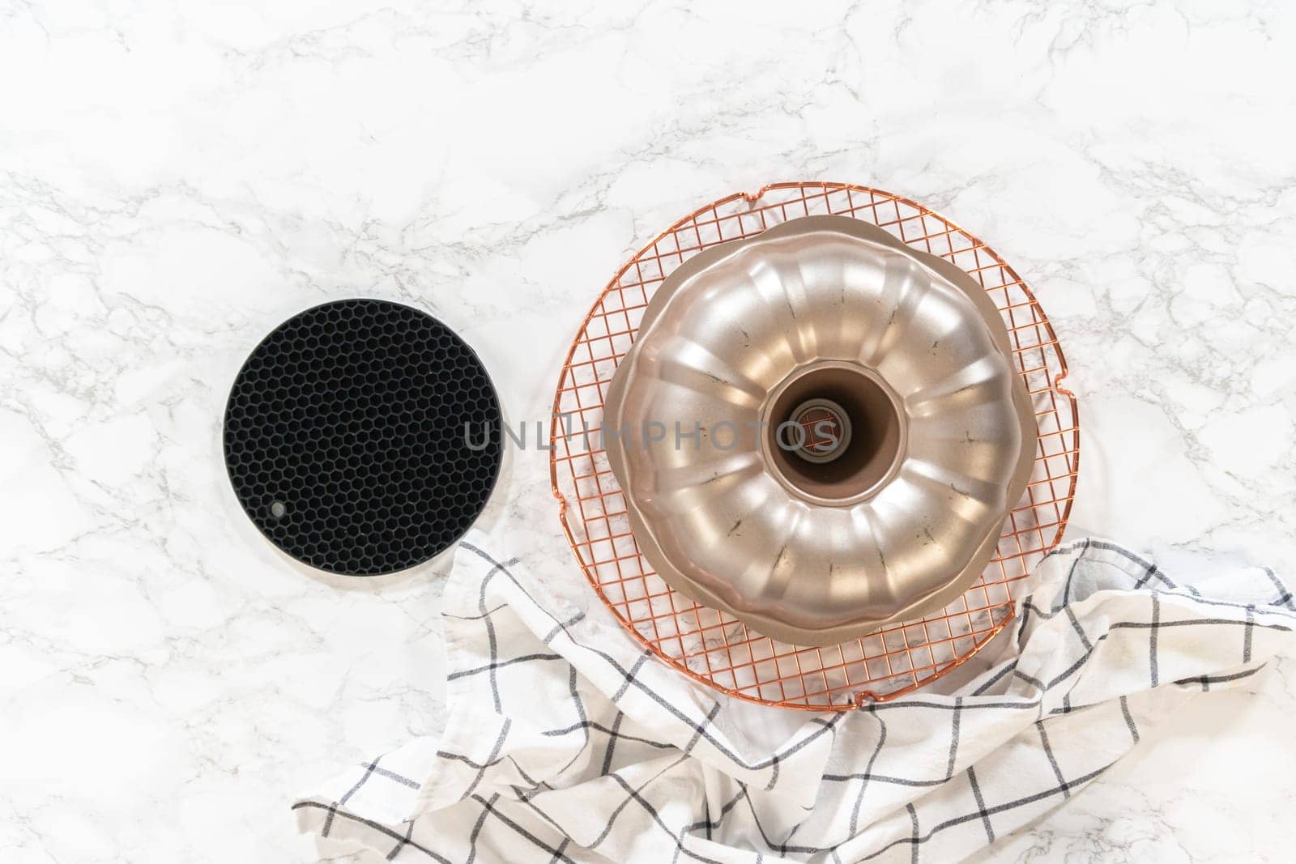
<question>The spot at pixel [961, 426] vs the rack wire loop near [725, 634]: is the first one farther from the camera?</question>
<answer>nope</answer>
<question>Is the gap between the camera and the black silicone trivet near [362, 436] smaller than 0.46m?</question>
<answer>nope</answer>
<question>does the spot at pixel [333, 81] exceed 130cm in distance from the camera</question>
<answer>nope</answer>
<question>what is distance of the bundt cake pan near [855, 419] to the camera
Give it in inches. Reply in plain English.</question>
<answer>Relative to the camera, the bundt cake pan near [855, 419] sits at a depth of 29.2in.</answer>
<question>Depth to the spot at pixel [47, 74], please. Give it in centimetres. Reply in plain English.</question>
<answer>The distance between the lens and the spot at pixel [47, 74] is 83.4cm.</answer>
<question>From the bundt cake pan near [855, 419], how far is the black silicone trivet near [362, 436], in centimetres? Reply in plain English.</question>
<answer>The distance from the bundt cake pan near [855, 419] to the black silicone trivet near [362, 436] is 31.5cm.</answer>
